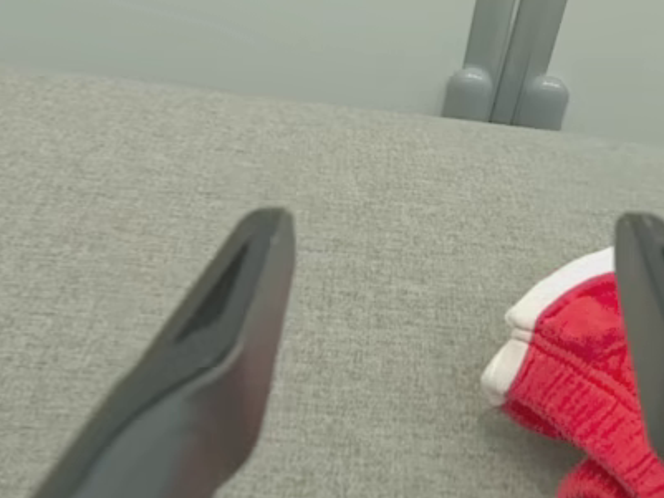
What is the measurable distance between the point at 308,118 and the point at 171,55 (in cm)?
35.4

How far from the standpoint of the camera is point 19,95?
337 mm

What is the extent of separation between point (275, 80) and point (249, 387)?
0.605m

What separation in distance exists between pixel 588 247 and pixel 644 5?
1.377 feet

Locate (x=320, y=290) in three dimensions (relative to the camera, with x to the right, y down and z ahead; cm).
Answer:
(-0.3, 1.2, 24.9)

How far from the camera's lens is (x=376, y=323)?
0.240 m

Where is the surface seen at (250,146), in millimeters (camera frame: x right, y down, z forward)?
(-30, -40, 313)

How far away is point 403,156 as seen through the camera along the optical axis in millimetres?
318

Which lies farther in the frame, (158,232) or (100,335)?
(158,232)

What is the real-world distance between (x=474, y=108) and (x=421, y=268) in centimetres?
43.8

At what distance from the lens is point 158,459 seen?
0.074m

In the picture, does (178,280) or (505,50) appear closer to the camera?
(178,280)

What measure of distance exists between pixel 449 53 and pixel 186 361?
0.606 meters

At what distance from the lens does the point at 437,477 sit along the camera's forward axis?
20.2 centimetres

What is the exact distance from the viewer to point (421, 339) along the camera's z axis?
0.775 feet

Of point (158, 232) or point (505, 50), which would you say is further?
point (505, 50)

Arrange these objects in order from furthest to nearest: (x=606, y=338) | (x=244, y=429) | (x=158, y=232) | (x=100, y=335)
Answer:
1. (x=158, y=232)
2. (x=100, y=335)
3. (x=606, y=338)
4. (x=244, y=429)

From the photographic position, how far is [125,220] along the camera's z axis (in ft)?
0.882

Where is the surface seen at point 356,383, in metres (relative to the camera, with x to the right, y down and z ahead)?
(0.007, 0.036, 0.223)

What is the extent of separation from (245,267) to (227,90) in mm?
603

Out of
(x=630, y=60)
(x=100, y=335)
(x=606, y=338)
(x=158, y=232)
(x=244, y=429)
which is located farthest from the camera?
(x=630, y=60)

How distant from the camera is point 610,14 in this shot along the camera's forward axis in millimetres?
622

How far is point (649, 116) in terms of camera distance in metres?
0.680
